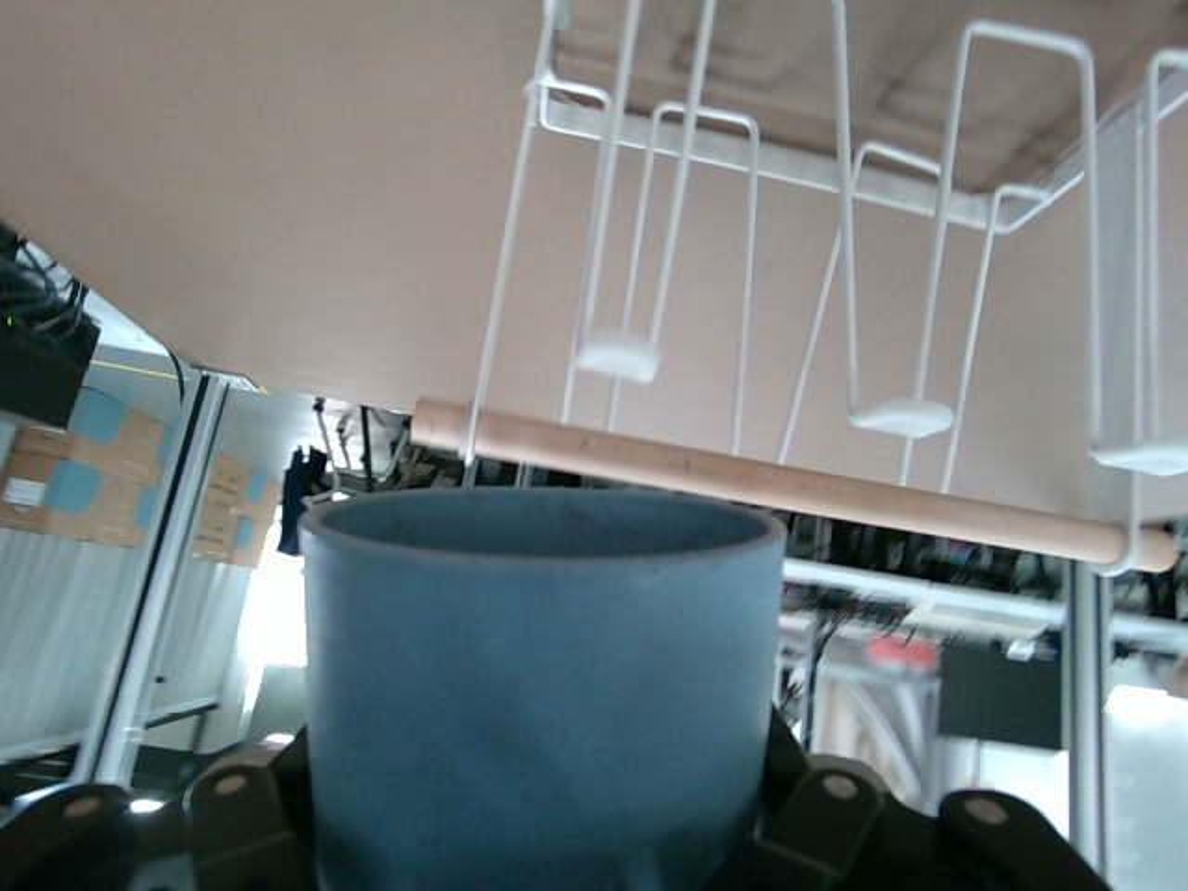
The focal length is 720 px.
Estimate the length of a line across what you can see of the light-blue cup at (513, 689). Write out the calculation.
Physical size ≈ 7.2 cm
Opposite edges: (309, 689), (769, 689)
Apparent size = 769 − 309 = 460 px
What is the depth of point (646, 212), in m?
0.396
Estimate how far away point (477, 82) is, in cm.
31.7
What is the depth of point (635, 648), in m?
0.095
